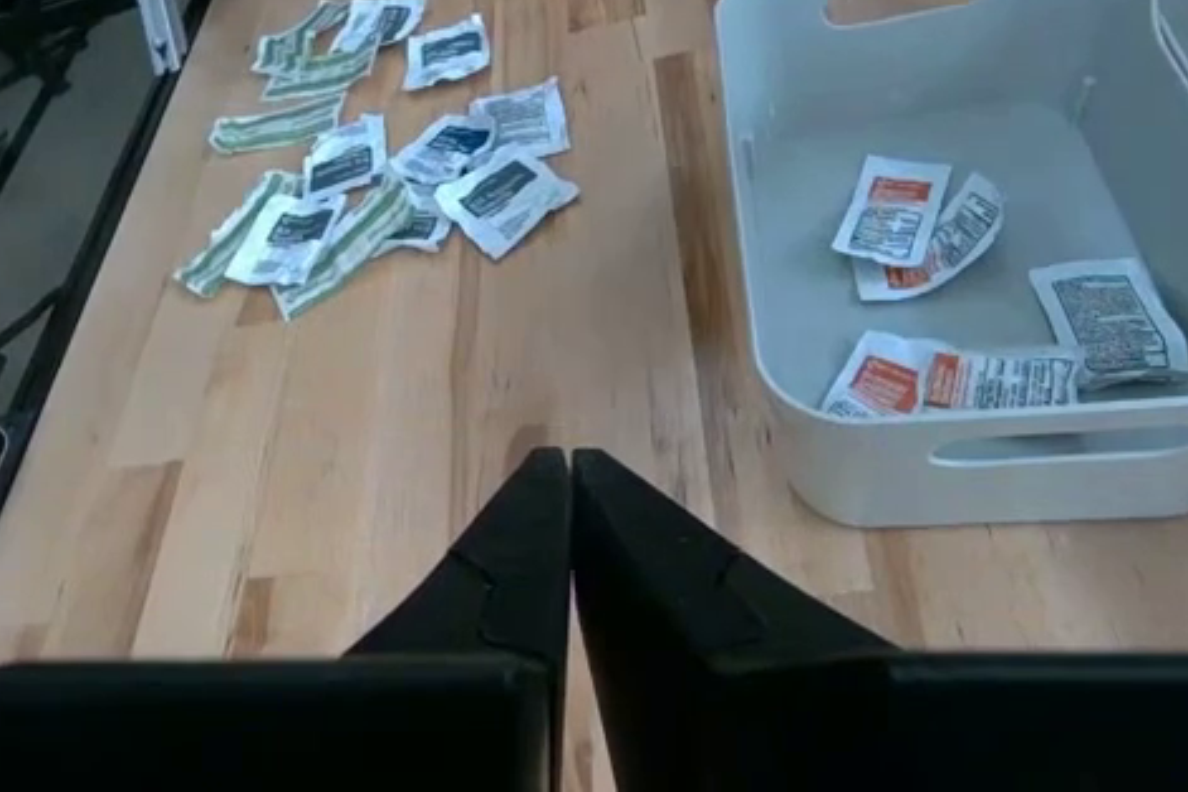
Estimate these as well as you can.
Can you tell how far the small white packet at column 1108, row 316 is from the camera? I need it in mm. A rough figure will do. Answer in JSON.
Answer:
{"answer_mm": 261}
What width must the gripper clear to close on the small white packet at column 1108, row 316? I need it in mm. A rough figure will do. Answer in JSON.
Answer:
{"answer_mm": 32}
